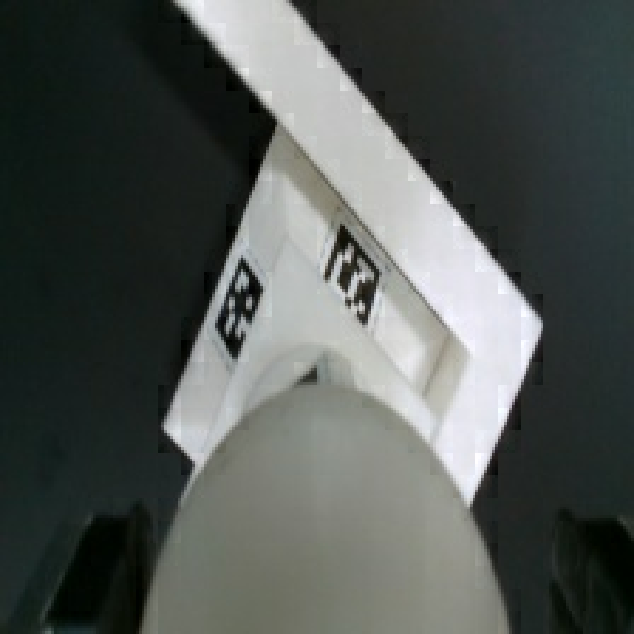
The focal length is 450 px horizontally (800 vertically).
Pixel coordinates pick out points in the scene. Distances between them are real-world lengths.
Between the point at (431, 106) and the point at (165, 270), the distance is 4.7 in.
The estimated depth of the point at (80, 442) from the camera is 7.7 in.
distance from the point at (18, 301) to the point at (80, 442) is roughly 1.6 in
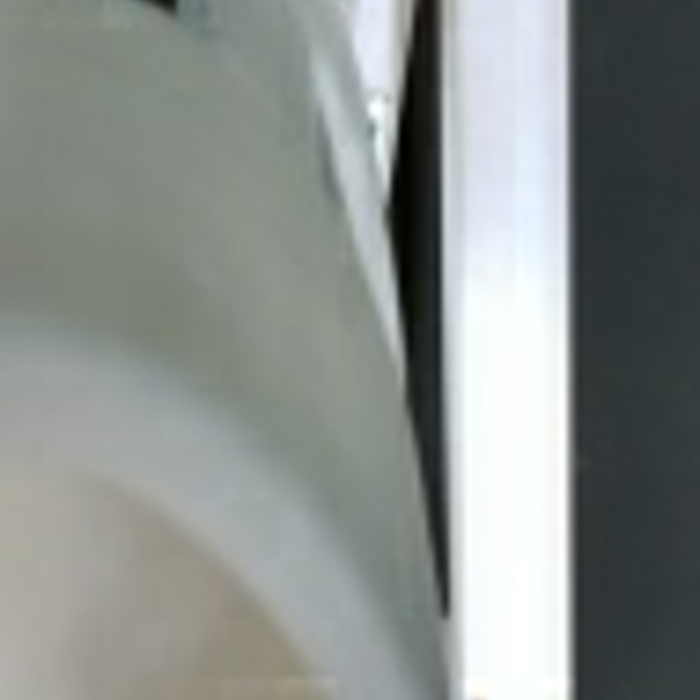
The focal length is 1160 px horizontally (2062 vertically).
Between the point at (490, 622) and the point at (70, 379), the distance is 6.3 in.
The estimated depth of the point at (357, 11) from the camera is 8.8 in.
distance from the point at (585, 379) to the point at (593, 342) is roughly 0.2 in
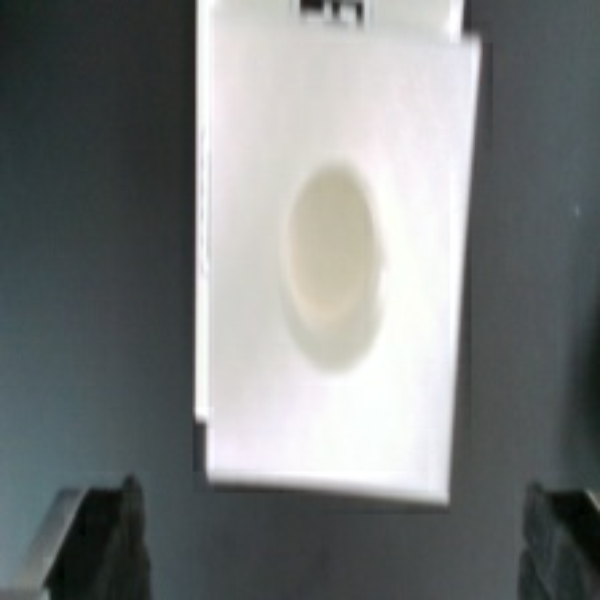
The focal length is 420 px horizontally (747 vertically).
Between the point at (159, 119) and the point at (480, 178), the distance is 4.6 in.
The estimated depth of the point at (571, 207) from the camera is 6.1 in.
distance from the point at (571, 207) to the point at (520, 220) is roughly 0.7 in
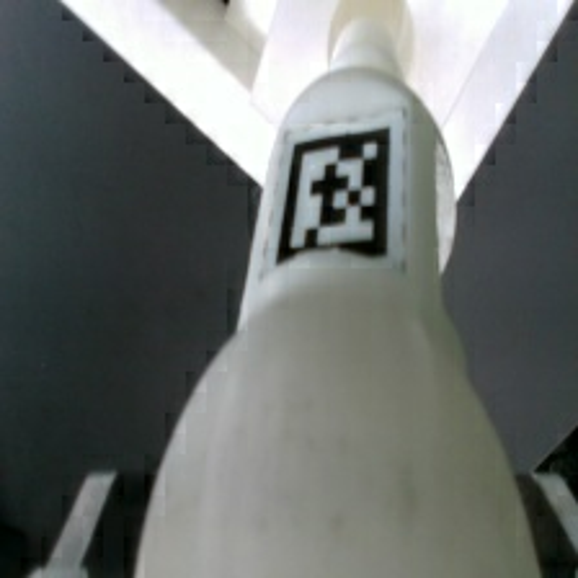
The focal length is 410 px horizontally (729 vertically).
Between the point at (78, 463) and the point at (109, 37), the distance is 9.3 in.
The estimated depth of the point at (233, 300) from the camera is 9.9 in.
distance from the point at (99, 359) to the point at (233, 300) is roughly 4.1 in
